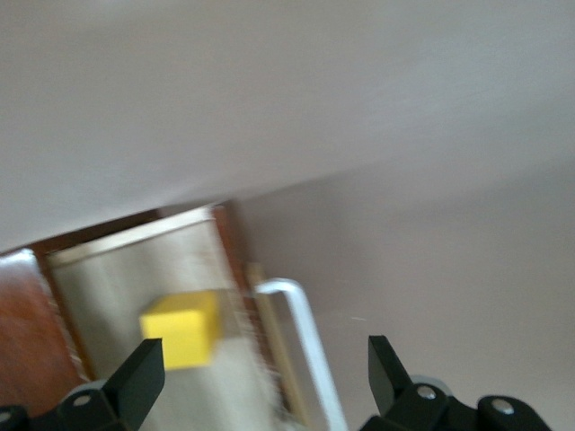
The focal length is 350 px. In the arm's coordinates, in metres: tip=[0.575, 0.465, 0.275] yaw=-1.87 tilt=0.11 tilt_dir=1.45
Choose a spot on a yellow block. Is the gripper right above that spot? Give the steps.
Yellow block: at (184, 319)
Going straight down, the gripper lands at: (303, 234)
Offset right in the image ~ -0.087 m
Offset up in the image ~ -0.039 m
Image right, in the arm's axes = (cos(yaw), sin(yaw)) = (cos(-1.87), sin(-1.87)) = (-0.295, -0.956)
Image up, in the arm's axes = (-sin(yaw), cos(yaw)) = (0.956, -0.295)
Move = offset right * image right + offset up * image up = -0.087 * (-0.295, -0.956) + (-0.039) * (0.956, -0.295) = (-0.012, 0.095) m
Target = tip + move = (0.575, 0.465) + (-0.012, 0.095) = (0.563, 0.560) m
Length of the move = sqrt((-0.012)**2 + 0.095**2) = 0.096 m
Lined up (within 0.02 m)? 0.096 >= 0.02, so no
